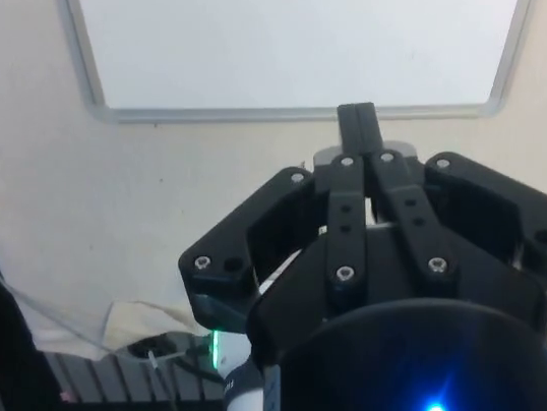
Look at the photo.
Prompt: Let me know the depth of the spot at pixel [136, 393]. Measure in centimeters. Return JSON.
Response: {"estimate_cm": 98.0}

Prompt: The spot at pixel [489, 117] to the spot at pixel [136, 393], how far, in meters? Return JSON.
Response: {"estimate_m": 0.684}

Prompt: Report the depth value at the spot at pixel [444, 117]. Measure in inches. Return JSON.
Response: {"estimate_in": 23.9}

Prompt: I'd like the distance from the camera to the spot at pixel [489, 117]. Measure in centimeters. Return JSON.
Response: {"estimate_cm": 60.9}

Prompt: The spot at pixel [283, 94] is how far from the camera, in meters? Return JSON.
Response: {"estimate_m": 0.585}

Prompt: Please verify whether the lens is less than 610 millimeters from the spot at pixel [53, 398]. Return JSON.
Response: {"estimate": false}

